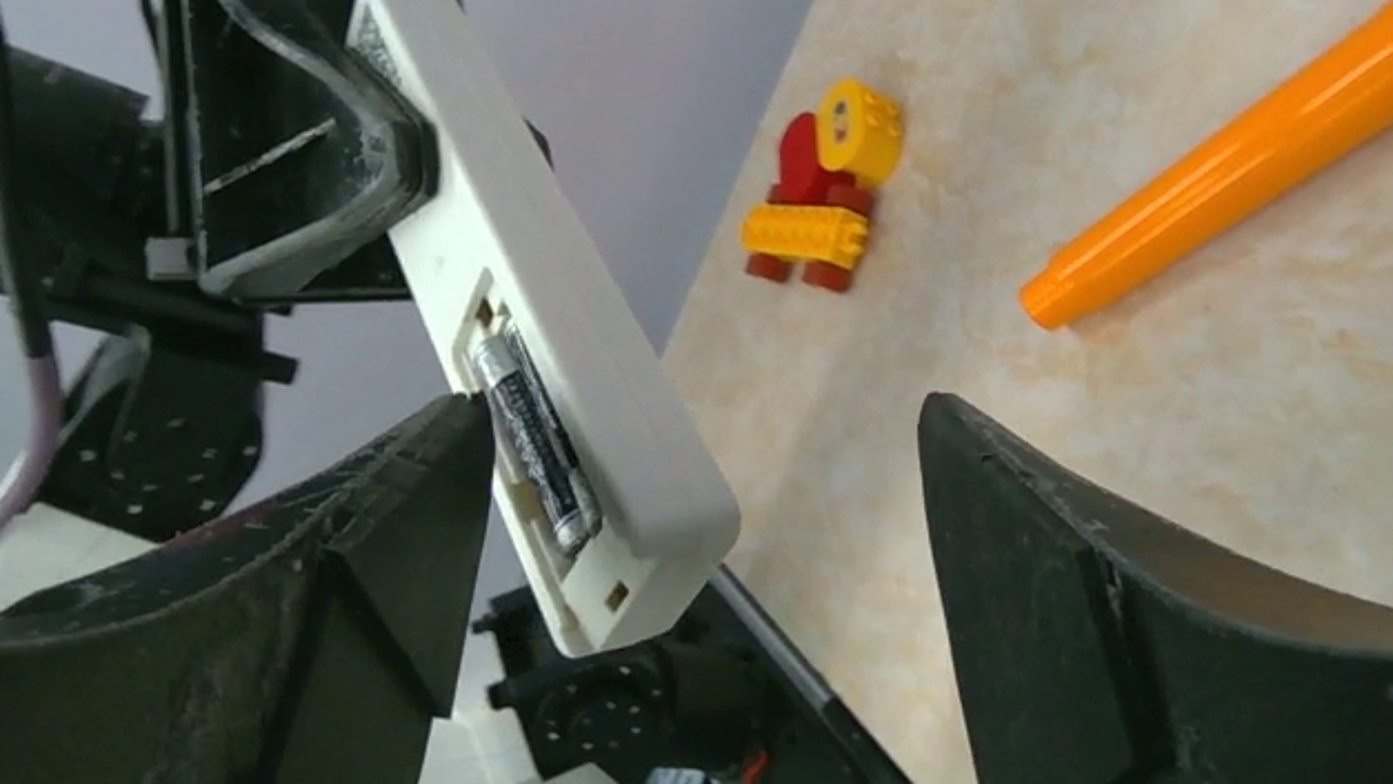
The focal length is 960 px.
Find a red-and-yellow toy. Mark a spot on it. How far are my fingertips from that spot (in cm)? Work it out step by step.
Where the fingertips would meet: pixel (699, 412), depth ≈ 14.9 cm
Red-and-yellow toy: pixel (838, 149), depth ≈ 57.0 cm
Forward = object depth − fingertip depth = 57.0 − 14.9 = 42.1 cm
Right of the fingertips ≈ 7.1 cm
Down from the fingertips ≈ -9.7 cm
Straight-line distance = √(forward² + right² + down²) = √(42.1² + 7.1² + (-9.7)²) = 43.8 cm
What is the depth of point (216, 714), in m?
0.069
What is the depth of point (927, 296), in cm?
51.8
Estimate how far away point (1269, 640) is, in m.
0.058
